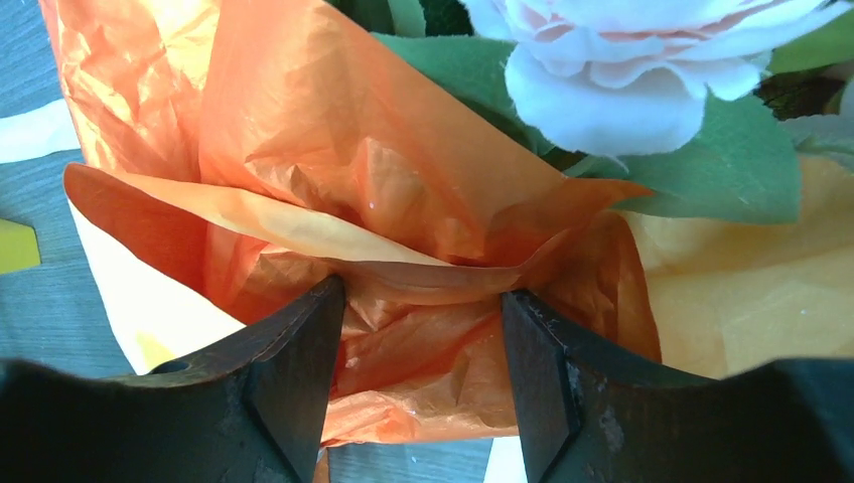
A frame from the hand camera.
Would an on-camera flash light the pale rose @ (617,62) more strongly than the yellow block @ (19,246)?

yes

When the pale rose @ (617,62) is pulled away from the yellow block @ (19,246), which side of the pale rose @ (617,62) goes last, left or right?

left

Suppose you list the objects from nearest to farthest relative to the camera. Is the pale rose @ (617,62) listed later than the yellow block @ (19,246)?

no

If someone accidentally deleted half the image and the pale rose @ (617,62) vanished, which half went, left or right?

right

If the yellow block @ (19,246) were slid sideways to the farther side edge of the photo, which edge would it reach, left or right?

right

